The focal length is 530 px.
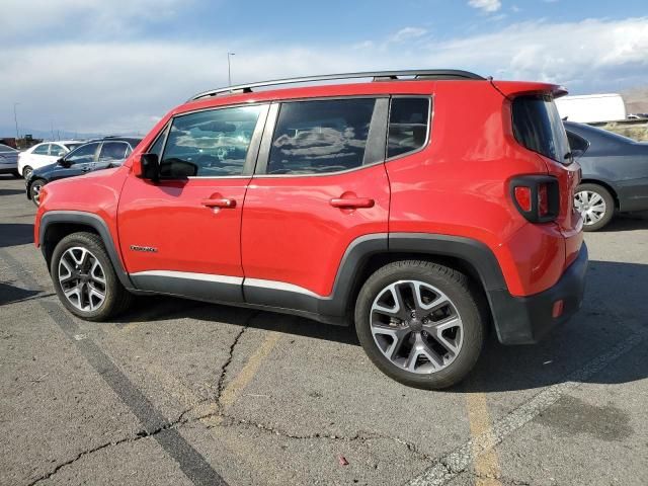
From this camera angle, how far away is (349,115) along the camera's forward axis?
11.0 feet

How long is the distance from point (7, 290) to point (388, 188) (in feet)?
14.9

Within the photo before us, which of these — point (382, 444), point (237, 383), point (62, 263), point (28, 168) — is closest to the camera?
point (382, 444)

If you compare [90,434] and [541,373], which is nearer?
[90,434]

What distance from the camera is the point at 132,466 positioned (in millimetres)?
2521

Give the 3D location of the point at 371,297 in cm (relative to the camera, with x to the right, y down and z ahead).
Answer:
(29, 33, 321)

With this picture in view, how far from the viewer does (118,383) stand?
3.36 meters

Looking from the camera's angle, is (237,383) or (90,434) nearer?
(90,434)

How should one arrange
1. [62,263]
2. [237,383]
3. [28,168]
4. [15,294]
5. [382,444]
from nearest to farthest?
[382,444], [237,383], [62,263], [15,294], [28,168]

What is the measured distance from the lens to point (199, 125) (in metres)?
3.91

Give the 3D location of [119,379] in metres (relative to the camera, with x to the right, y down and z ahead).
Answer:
(-1.33, 0.88, 3.42)

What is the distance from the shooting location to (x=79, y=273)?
14.6 feet

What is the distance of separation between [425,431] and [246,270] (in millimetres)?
1584

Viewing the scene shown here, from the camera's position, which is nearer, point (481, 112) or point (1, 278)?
point (481, 112)

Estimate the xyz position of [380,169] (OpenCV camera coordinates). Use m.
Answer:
(0.34, -0.44, 3.14)

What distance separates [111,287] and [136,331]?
0.42m

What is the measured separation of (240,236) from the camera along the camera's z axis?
11.7 ft

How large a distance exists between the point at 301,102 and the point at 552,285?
194cm

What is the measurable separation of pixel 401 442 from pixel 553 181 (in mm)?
1635

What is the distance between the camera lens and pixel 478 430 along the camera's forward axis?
2775 mm

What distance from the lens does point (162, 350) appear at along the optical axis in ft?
12.7

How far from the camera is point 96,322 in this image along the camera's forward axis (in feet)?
14.7

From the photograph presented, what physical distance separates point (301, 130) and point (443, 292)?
1.41m
